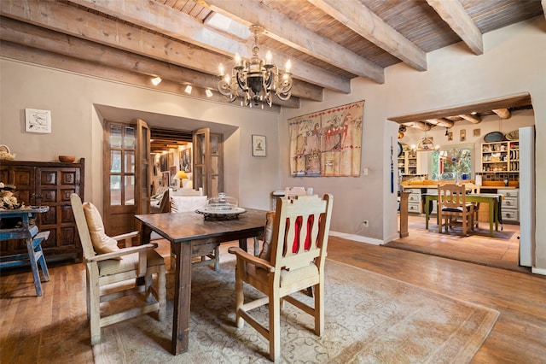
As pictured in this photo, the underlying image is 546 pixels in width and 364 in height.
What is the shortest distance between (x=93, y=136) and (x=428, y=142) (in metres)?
7.39

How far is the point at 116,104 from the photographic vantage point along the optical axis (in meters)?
3.79

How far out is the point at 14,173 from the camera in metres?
2.91

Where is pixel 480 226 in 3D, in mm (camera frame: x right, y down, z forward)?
(4642, 1001, 5707)

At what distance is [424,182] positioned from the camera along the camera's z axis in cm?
778

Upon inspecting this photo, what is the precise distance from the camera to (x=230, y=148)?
5340 millimetres

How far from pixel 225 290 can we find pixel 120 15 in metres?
2.68

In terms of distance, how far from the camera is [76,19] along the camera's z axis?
254 cm

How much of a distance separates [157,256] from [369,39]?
2.99 m

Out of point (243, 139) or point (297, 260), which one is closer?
point (297, 260)

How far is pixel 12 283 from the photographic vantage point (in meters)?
2.63

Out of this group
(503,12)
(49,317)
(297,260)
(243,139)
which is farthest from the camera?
(243,139)

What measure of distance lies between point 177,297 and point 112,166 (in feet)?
11.7

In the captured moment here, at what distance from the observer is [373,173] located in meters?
4.29

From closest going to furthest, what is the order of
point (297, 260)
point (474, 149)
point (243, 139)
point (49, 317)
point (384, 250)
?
point (297, 260), point (49, 317), point (384, 250), point (243, 139), point (474, 149)

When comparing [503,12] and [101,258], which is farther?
[503,12]

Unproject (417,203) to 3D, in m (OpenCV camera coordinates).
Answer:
(4.26, 0.64, 7.52)

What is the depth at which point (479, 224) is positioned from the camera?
606cm

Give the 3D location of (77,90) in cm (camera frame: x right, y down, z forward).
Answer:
(-268, -126, 350)

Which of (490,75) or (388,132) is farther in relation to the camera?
(388,132)

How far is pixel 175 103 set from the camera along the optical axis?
433 centimetres

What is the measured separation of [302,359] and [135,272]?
1.26 meters

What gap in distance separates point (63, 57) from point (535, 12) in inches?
221
